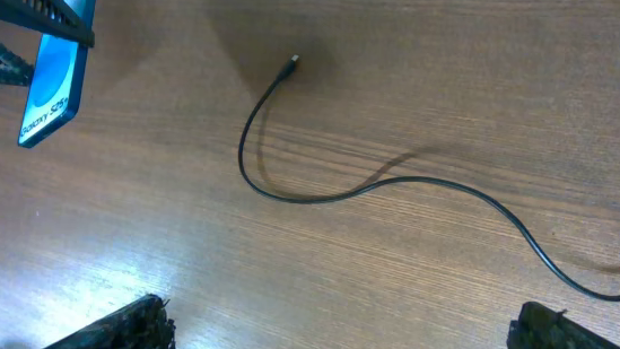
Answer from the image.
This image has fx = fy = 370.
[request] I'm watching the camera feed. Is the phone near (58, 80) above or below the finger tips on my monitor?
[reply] Above
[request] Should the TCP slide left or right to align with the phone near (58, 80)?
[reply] Left
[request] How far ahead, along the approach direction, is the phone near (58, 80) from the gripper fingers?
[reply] About 9.2 in
